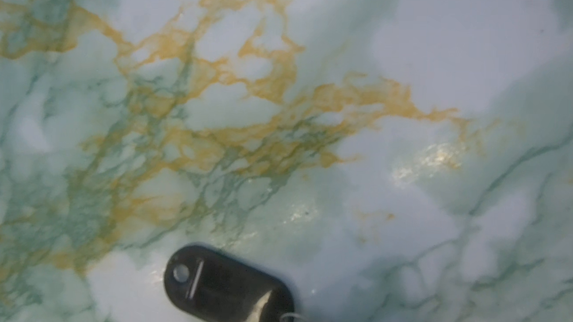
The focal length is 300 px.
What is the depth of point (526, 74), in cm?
8.4
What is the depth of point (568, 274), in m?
0.088
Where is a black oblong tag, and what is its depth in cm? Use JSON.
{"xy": [228, 292], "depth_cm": 10.2}
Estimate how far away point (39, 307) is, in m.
0.121
